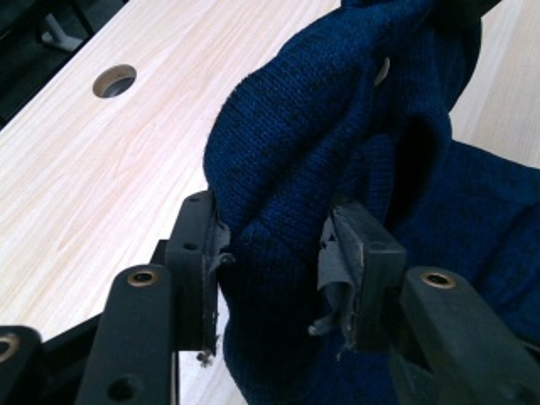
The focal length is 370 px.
Between the spot at pixel (442, 267) and the spot at pixel (5, 302), the more distant from the lens is the spot at pixel (5, 302).
Between the spot at pixel (400, 367) and the spot at pixel (296, 48), the more distant from the lens is the spot at pixel (296, 48).
Between the spot at pixel (216, 360) and the spot at pixel (142, 159), the more distant from the lens is the spot at pixel (142, 159).
The range from the camera to the spot at pixel (421, 21) is eleven centimetres.
